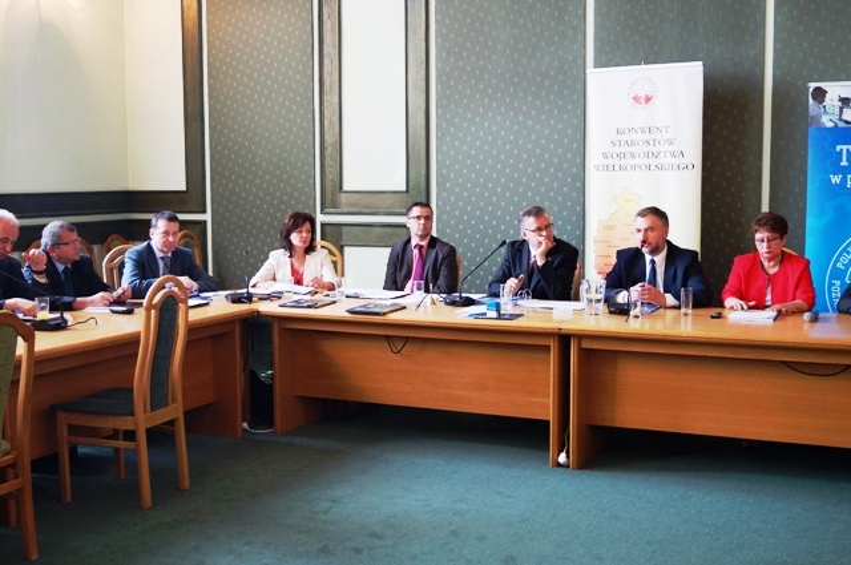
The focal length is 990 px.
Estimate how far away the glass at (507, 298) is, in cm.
582.4
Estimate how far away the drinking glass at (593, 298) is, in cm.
575.0
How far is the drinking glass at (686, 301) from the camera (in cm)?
566.4
